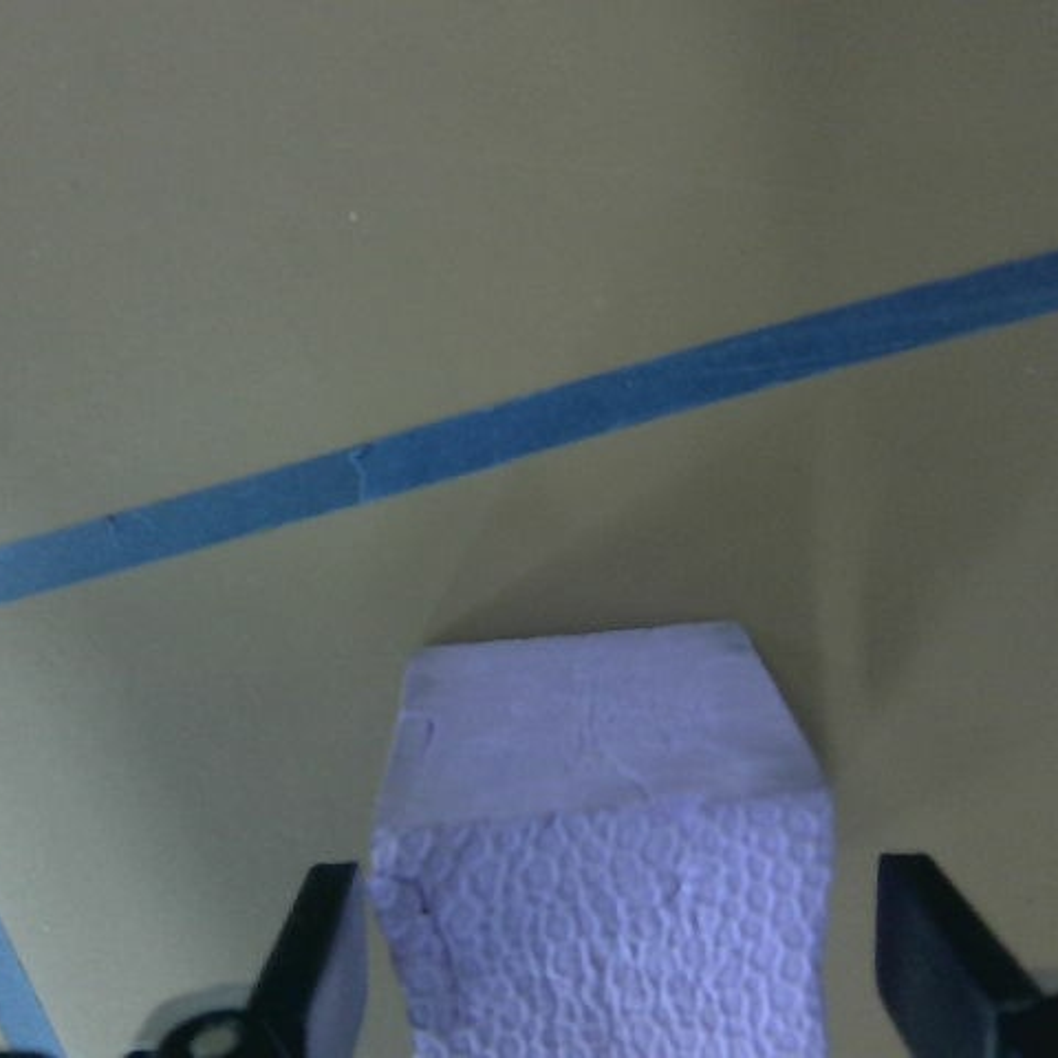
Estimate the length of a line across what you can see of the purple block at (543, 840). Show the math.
Physical size ≈ 5.5 cm
Edges: (373, 840), (832, 840)
Apparent size = 832 − 373 = 459 px
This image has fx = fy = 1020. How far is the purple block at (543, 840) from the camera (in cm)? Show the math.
Distance from the camera = focal length × physical size / apparent size = 1020 × 5.5 / 459 = 12.2 cm
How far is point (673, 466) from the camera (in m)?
0.18
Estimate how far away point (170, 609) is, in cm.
18.1
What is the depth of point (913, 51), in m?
0.16
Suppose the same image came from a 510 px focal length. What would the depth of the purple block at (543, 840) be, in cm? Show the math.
Distance from the camera = focal length × physical size / apparent size = 510 × 5.5 / 459 = 6.1 cm
